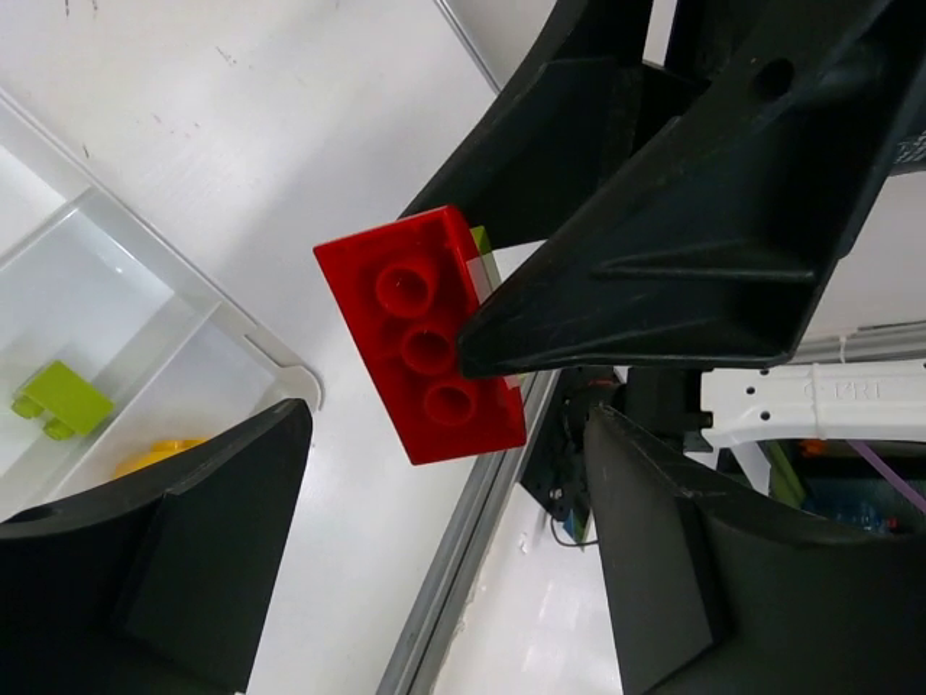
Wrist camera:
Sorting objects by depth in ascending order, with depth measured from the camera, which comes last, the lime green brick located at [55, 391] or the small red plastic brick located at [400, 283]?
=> the lime green brick
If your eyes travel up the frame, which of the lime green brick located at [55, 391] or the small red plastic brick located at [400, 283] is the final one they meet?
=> the small red plastic brick
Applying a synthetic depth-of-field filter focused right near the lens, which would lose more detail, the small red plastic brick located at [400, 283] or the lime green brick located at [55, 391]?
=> the lime green brick
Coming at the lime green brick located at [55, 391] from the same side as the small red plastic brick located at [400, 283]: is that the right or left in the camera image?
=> right
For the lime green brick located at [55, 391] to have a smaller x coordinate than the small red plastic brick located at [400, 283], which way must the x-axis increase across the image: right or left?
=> right
